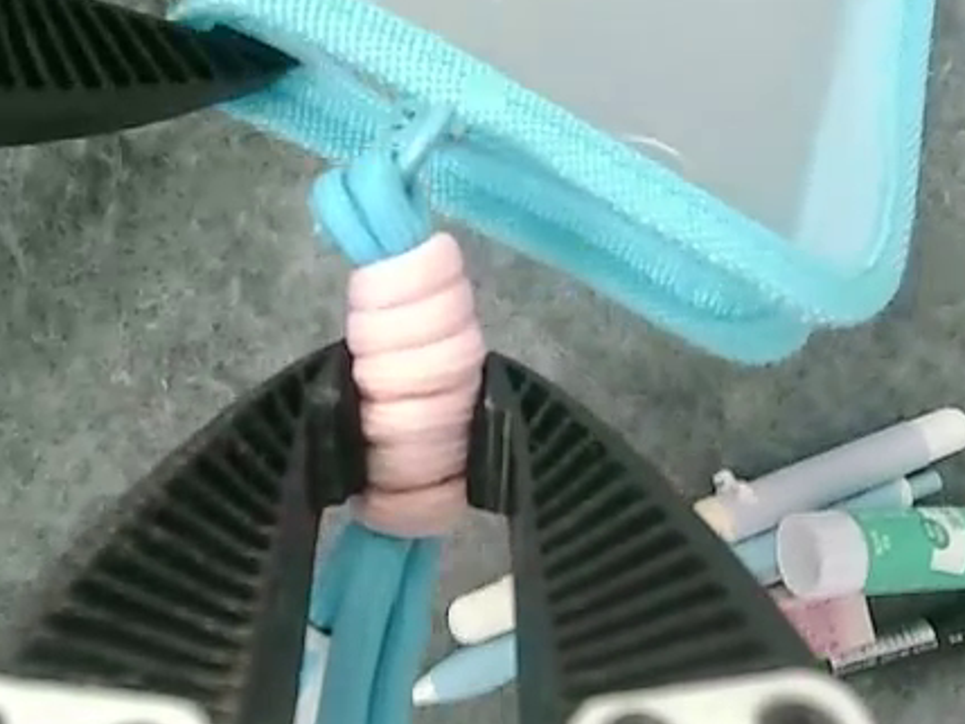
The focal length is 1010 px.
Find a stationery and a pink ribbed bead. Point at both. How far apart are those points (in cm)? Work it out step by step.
Stationery: pixel (884, 546), depth ≈ 24.5 cm
Pink ribbed bead: pixel (413, 321), depth ≈ 12.9 cm
Difference in the image plane ≈ 12.4 cm
Depth difference = 24.5 − 12.9 = 11.6 cm
Straight-line distance = √(difference in the image plane² + depth difference²) = √(12.4² + 11.6²) = 17.0 cm
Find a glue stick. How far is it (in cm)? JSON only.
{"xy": [941, 544], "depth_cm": 24.9}
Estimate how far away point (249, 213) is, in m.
0.254
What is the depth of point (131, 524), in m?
0.095
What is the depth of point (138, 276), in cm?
25.0
